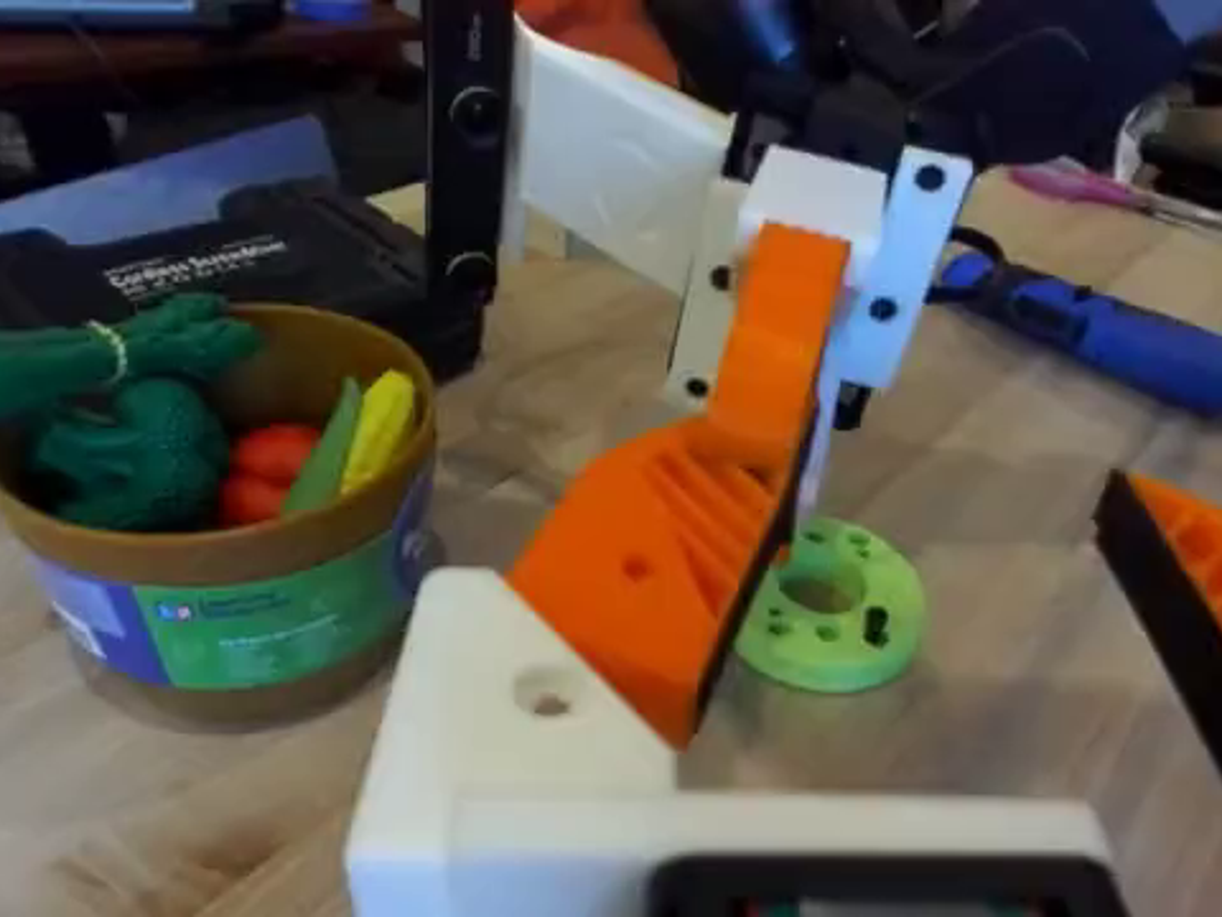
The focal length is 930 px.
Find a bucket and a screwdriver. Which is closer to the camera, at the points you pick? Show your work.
Bucket: pixel (232, 622), depth ≈ 28.3 cm
Screwdriver: pixel (1182, 365), depth ≈ 54.2 cm
Compare the depths: 28.3 < 54.2
Answer: bucket
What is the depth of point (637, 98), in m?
0.288
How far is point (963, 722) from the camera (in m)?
0.360
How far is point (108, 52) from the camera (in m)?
1.247
